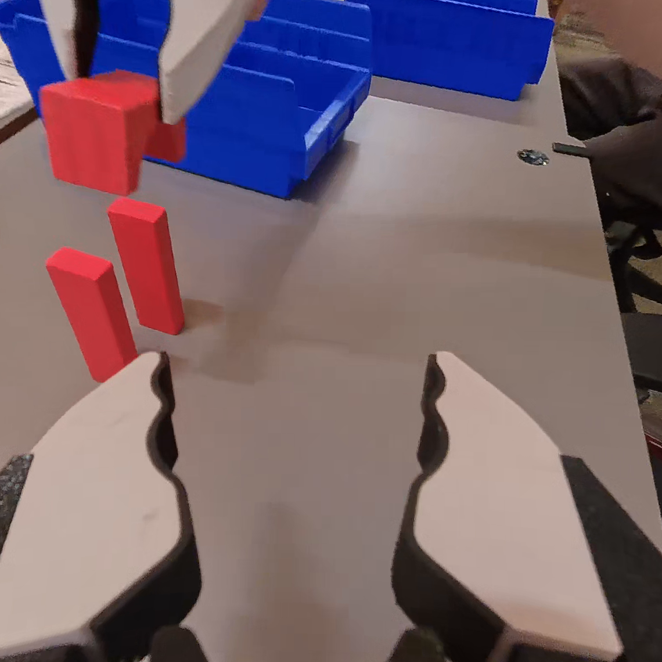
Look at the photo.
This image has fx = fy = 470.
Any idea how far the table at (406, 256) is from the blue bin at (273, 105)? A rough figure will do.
Approximately 16 cm
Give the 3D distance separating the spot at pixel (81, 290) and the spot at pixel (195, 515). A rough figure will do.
Approximately 13 cm
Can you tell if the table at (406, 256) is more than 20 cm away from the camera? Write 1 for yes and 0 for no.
1
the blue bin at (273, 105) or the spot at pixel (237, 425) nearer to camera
The spot at pixel (237, 425)
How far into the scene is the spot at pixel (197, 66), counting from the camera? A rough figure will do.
Approximately 18 cm
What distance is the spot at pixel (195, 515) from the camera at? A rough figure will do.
Approximately 23 cm
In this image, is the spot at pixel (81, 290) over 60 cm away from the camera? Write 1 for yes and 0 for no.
0
